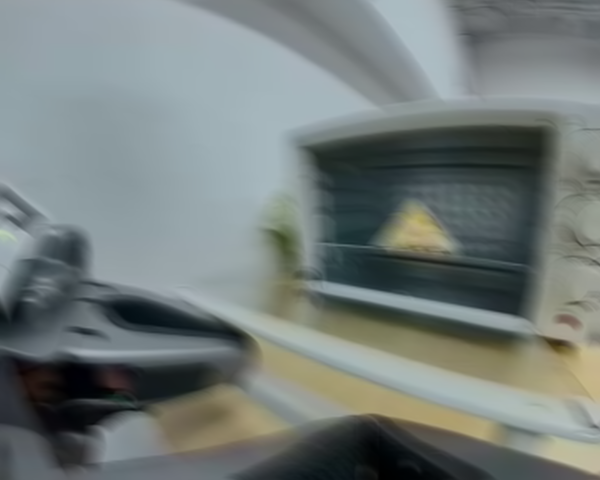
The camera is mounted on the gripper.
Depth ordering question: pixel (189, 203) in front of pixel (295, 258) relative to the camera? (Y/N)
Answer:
Y
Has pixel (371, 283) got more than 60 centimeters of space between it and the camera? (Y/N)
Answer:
N
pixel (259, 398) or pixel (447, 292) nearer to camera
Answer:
Pixel (259, 398)
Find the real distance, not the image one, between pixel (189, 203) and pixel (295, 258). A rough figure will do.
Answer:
About 27 centimeters
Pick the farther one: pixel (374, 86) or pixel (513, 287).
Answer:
Pixel (374, 86)
